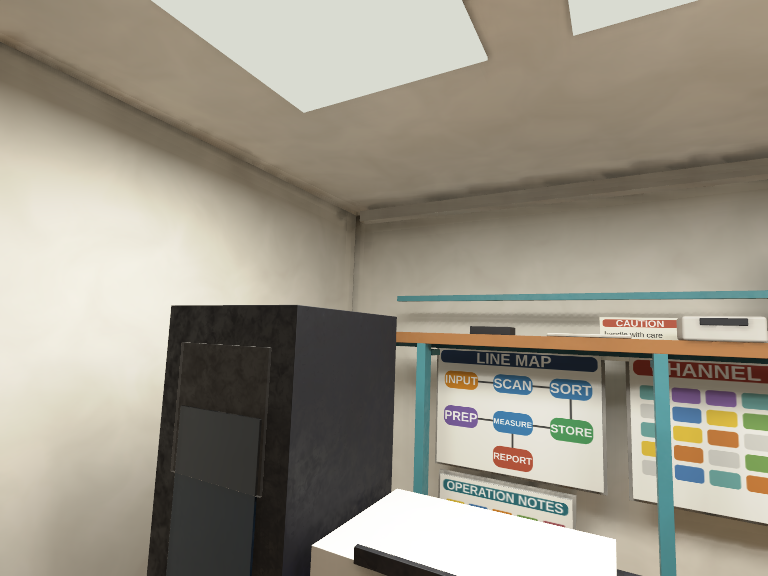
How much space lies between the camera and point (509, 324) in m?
3.072

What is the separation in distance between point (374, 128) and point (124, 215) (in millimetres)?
1307

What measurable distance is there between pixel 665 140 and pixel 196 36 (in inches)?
90.13

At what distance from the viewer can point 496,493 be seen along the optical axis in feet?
9.008

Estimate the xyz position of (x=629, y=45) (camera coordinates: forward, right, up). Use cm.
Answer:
(152.4, 89.1, 88.0)

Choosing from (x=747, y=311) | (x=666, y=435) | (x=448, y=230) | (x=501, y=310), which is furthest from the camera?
(x=448, y=230)

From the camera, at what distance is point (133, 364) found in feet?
6.695

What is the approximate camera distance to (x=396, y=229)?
11.880ft

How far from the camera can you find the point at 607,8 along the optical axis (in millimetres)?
1340

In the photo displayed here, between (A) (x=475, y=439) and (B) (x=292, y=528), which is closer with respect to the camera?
(B) (x=292, y=528)

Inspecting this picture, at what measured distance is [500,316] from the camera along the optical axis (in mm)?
3110

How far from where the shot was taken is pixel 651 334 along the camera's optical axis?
243.9cm

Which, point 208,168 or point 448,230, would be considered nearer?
point 208,168

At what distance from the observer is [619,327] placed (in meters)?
2.521

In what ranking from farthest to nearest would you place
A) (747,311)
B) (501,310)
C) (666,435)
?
(501,310), (747,311), (666,435)

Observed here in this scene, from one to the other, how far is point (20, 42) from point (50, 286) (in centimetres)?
95.1

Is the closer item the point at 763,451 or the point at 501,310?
the point at 763,451

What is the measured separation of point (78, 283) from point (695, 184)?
3264 mm

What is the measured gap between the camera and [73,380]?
1814mm

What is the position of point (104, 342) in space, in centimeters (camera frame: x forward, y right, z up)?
(192.7, -128.3, -25.0)

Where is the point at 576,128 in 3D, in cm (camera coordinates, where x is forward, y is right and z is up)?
(213.1, 97.7, 80.9)

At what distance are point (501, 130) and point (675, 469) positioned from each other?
6.804 feet

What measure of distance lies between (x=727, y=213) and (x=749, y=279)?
0.412m
